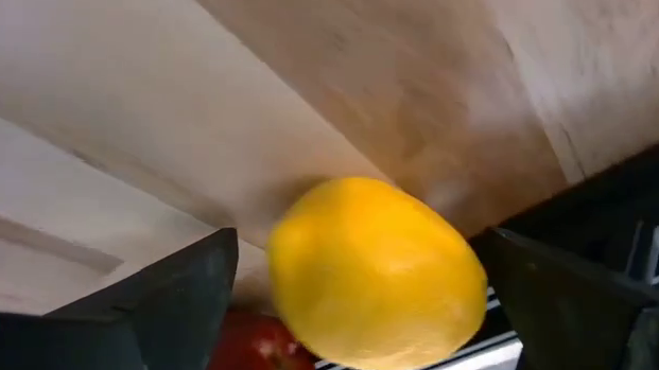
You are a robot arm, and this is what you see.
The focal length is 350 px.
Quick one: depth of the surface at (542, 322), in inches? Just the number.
3.2
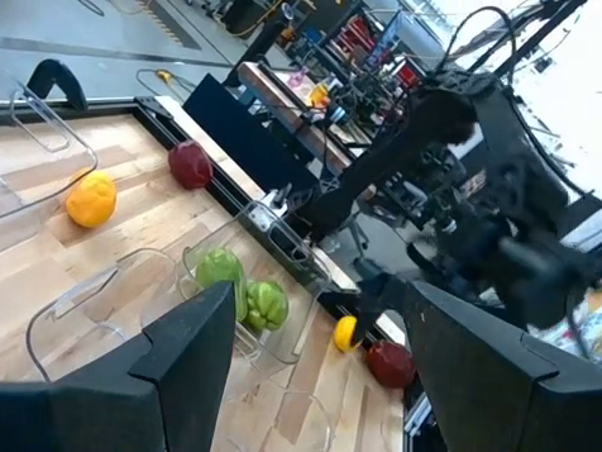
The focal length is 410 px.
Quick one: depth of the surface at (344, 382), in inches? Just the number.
25.6
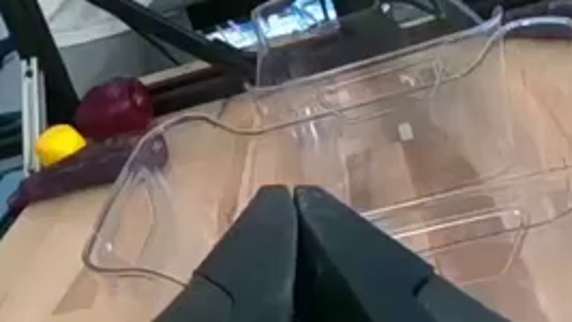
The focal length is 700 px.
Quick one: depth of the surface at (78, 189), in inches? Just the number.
26.3
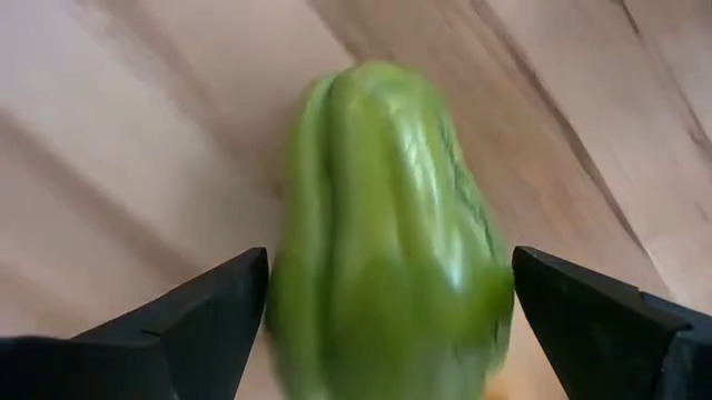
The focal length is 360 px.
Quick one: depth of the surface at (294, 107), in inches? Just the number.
4.5
